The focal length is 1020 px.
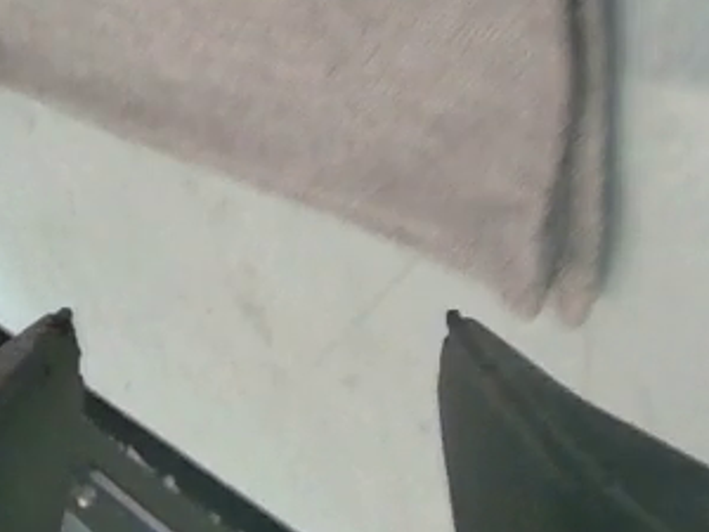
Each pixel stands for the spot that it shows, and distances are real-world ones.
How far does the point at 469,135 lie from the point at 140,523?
1.211 feet

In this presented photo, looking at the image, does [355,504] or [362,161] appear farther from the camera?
[355,504]

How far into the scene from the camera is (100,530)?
0.559m

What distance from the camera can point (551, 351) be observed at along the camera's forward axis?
21.6 centimetres

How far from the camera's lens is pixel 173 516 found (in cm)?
46.4

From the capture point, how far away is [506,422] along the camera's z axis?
4.30 inches

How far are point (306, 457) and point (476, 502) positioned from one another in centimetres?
21.0

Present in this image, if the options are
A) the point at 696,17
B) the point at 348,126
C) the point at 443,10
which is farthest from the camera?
the point at 348,126

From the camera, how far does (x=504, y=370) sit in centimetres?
11.9

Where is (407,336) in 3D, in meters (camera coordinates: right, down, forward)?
(0.012, 0.017, 0.250)

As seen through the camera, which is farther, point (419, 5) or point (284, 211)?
point (284, 211)

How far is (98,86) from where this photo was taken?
292mm

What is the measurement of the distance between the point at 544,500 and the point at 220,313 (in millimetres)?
230

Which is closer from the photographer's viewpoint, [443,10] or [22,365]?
[22,365]

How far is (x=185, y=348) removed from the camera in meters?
0.353

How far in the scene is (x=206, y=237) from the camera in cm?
29.6

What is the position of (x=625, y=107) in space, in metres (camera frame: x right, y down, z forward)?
(0.043, -0.026, 0.168)

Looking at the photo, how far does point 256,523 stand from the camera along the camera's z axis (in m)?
0.397

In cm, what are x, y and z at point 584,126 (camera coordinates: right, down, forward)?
(3.9, -2.4, 17.6)

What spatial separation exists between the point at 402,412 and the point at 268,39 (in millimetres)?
106

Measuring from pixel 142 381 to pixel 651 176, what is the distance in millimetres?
273

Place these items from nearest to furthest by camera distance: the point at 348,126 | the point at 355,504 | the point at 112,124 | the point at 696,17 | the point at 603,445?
1. the point at 603,445
2. the point at 696,17
3. the point at 348,126
4. the point at 112,124
5. the point at 355,504

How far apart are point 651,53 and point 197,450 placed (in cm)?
28.4
